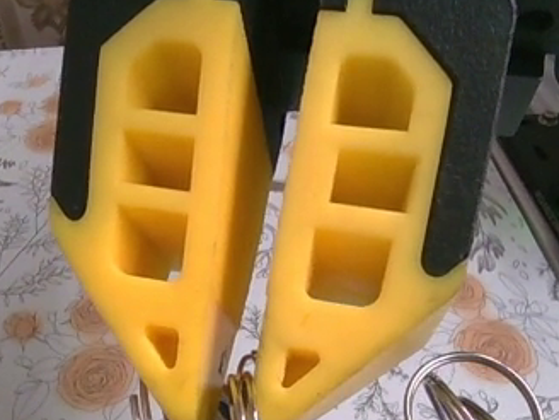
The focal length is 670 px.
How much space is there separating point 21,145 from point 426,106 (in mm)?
433

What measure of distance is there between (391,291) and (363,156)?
19 mm

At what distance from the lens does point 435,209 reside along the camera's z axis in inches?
3.53

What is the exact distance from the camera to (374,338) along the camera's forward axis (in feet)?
0.295

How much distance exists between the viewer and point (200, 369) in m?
0.093

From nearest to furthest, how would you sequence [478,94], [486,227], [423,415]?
[478,94] < [423,415] < [486,227]

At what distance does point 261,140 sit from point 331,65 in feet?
0.089

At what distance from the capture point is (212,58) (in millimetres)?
95

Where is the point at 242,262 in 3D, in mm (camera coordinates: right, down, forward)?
(-6, 9, 109)

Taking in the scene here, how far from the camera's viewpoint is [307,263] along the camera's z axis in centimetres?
9.1

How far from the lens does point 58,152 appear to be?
0.098m

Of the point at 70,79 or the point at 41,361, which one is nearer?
the point at 70,79

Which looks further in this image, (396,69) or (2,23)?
(2,23)

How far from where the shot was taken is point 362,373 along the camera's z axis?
92 mm

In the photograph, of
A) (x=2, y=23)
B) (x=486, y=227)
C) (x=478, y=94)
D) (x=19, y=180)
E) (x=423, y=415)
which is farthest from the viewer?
(x=2, y=23)

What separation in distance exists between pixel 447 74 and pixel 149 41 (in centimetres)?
4.2

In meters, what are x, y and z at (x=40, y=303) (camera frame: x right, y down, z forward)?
(-0.134, 0.052, 0.363)

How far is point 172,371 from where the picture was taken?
0.305 feet

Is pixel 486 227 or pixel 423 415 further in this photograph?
pixel 486 227

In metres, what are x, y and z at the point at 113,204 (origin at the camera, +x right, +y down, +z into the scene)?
(-0.024, -0.001, 0.096)

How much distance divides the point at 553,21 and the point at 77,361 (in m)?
0.285

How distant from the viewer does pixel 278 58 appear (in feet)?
0.413

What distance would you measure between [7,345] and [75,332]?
0.118ft
